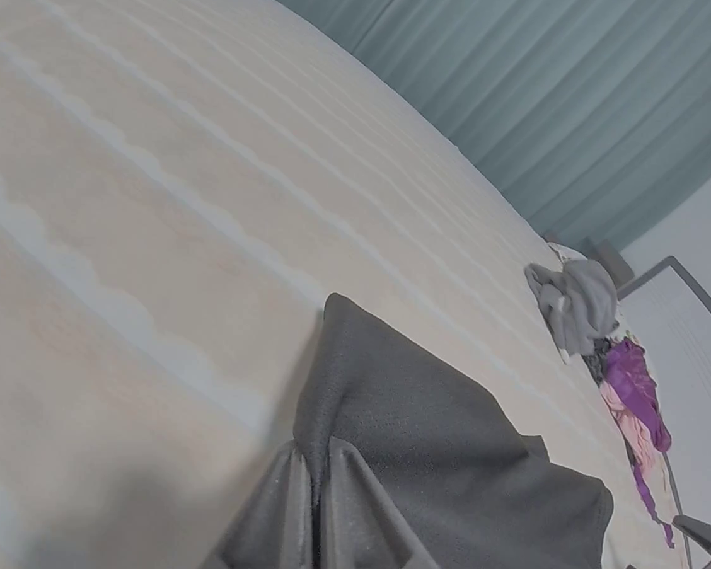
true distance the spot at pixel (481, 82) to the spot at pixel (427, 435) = 159.2cm
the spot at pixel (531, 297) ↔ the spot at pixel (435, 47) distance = 127.5cm
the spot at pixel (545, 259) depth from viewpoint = 94.5cm
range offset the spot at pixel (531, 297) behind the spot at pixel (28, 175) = 42.5cm
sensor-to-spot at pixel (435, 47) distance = 123.5cm
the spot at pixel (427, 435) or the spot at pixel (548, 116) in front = the spot at pixel (427, 435)
